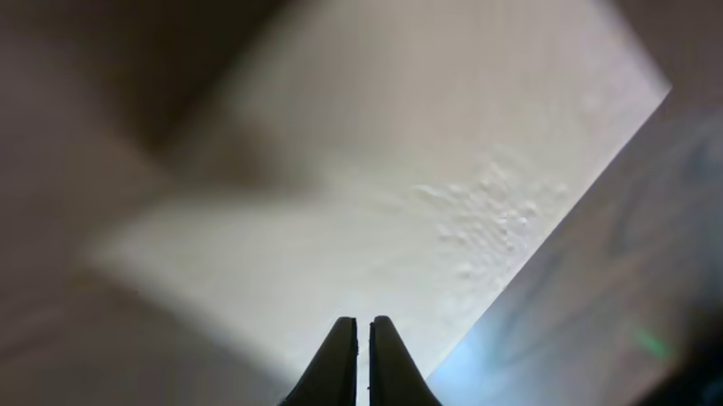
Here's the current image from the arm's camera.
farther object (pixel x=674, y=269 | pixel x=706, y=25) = Pixel x=674, y=269.
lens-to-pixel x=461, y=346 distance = 294 mm.
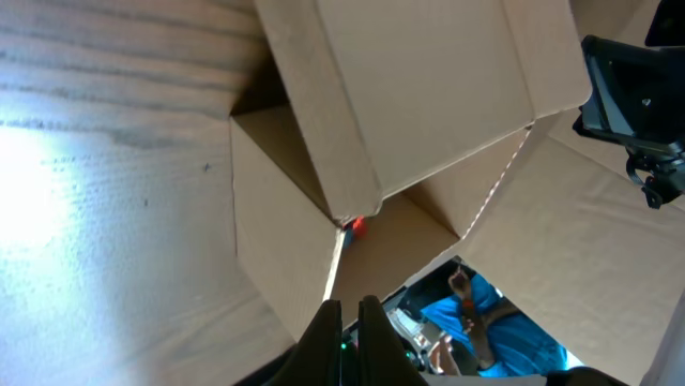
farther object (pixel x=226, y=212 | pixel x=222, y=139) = Pixel x=226, y=212.
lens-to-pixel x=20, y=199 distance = 153 mm.
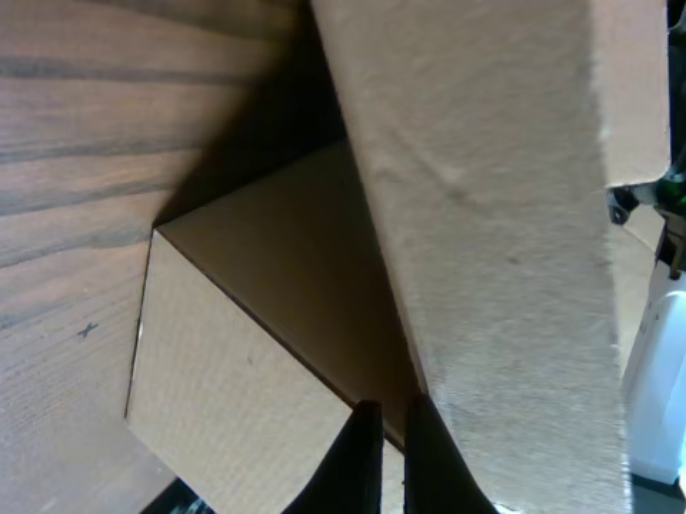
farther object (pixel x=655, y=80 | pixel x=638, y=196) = Pixel x=638, y=196.
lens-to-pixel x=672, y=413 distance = 378 mm.
